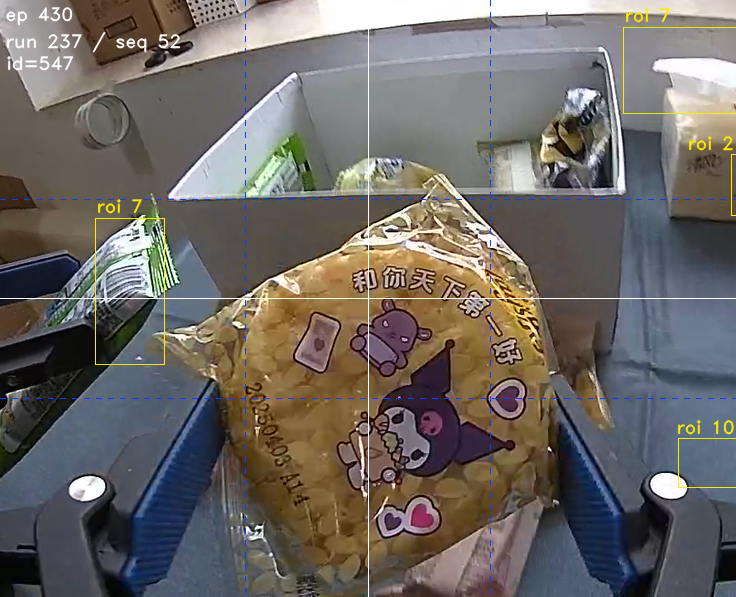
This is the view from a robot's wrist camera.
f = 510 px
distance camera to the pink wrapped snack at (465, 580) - 19 centimetres
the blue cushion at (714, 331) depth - 27 centimetres
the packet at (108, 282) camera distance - 18 centimetres
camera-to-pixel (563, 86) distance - 36 centimetres
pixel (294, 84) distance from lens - 45 centimetres
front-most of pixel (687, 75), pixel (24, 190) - pixel (687, 75)
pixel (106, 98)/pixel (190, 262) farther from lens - pixel (106, 98)
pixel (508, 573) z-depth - 20 centimetres
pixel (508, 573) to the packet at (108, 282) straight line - 21 centimetres
